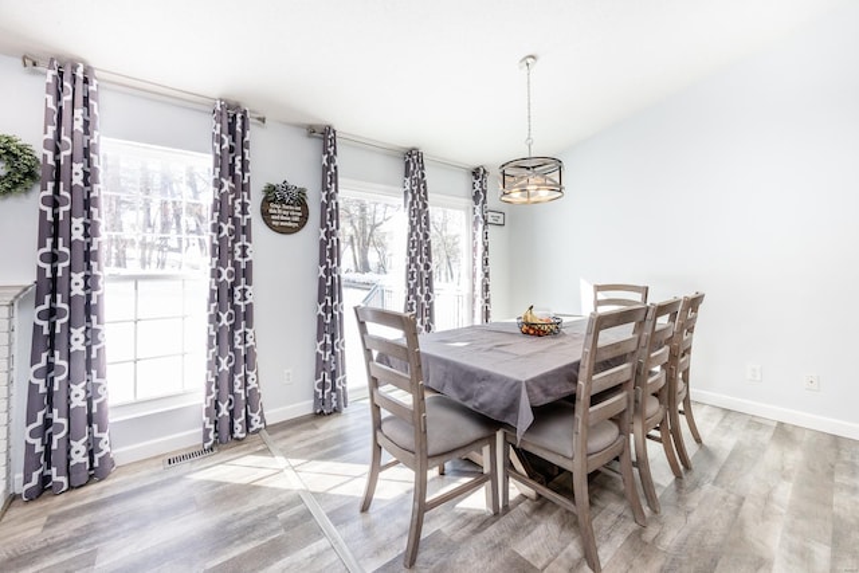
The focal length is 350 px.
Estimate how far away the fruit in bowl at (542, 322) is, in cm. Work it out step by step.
Edges: (516, 320), (562, 320)
Real span ≈ 30.2 cm
Span in pixels = 562 - 516 = 46 px
Depth = focal length × real span / span in pixels = 350 × 30.2 / 46 = 229.8 cm
